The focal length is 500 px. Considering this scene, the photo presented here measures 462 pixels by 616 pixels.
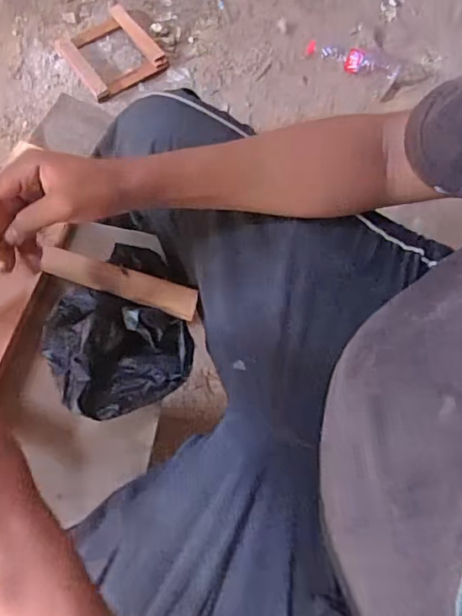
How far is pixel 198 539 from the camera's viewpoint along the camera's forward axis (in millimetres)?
461

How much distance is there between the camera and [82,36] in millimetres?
1156

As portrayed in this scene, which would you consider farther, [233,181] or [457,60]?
[457,60]

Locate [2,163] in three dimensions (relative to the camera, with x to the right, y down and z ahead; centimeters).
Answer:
(-53.1, -33.3, 105.9)

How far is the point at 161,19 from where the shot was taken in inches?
48.43

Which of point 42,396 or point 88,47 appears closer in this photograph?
point 42,396

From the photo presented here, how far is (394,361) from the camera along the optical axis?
0.36m

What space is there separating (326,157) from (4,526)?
0.36m

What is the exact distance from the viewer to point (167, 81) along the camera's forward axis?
3.874 feet

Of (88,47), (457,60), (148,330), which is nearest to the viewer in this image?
(148,330)

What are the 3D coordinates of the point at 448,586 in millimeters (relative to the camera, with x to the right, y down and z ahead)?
(98, 123, 306)

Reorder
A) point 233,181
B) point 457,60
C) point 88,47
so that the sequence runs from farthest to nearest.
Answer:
point 457,60
point 88,47
point 233,181

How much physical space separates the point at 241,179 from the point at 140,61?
949 mm

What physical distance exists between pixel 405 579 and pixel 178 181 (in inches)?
11.42

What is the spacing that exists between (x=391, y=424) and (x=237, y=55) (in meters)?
1.13

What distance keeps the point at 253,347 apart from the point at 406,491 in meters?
0.18

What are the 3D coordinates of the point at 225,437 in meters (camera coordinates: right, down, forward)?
(-0.011, 0.102, 0.487)

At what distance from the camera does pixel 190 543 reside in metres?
0.46

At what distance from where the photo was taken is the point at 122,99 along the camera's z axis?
3.751ft

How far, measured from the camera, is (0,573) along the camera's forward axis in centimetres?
30.5

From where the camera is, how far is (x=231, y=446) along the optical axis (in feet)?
1.58

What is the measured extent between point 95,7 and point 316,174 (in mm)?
1106

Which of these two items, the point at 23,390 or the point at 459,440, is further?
the point at 23,390
